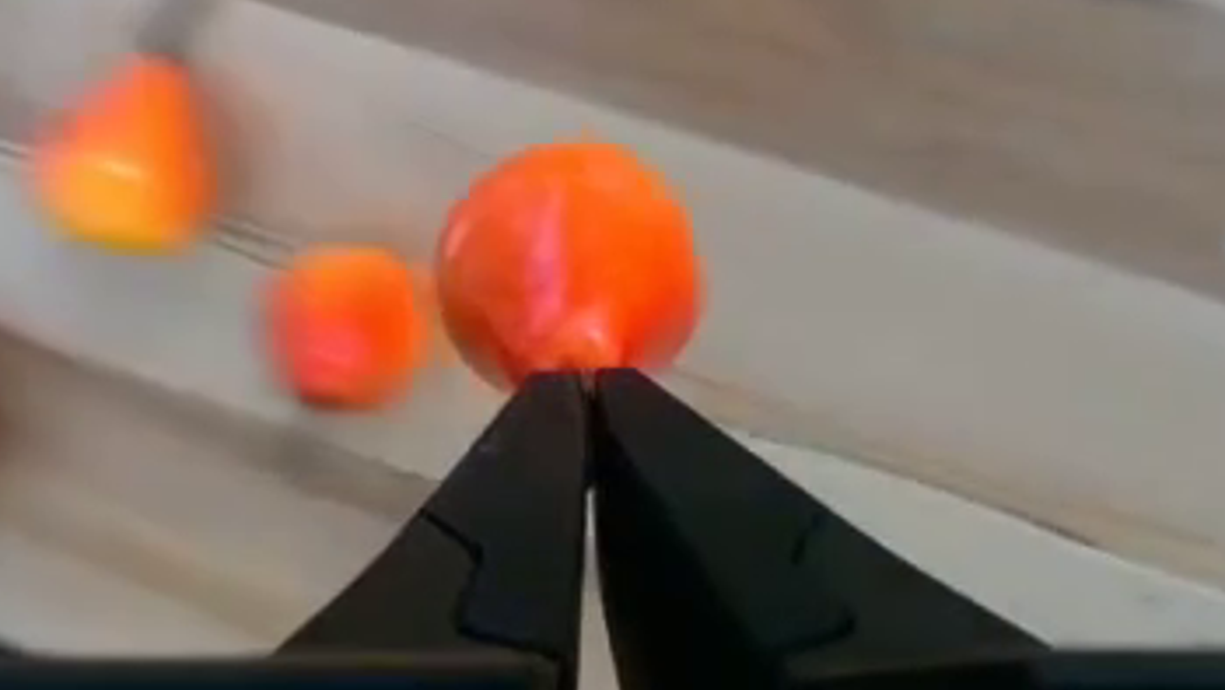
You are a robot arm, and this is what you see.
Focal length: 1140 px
> Toward the small orange fruit at (124, 159): must the small orange-red round fruit at (348, 337) shift left or right in the frame?
left
> Which is it in the photo: is the small orange-red round fruit at (348, 337) up or down from the small orange fruit at (124, 159)?
down
> Quick one: the small orange fruit at (124, 159) narrower than 0.06 m?
yep
